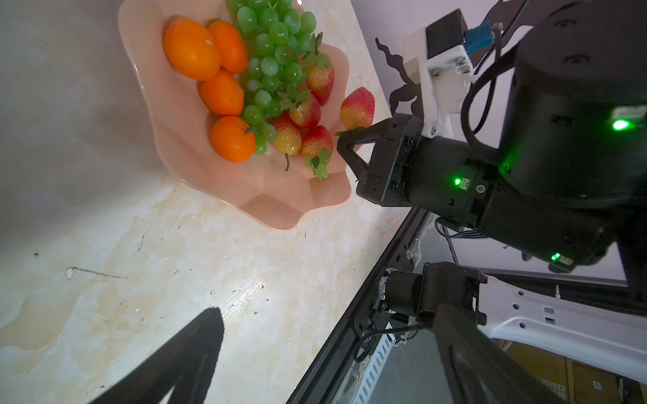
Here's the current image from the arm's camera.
Would sliding the strawberry at pixel [317, 142] a little rightward in the image bring it nearer to the small orange fruit at pixel [189, 42]?
(A) yes
(B) no
B
Would the strawberry at pixel [317, 142] need a longer hook than the small orange fruit at pixel [189, 42] to pull it in to the camera?
(A) yes
(B) no
A
If you nudge a selection box from the small orange fruit at pixel [189, 42] to the strawberry at pixel [317, 142] on this image using arrow keys, do you press right or left?
(A) right
(B) left
A
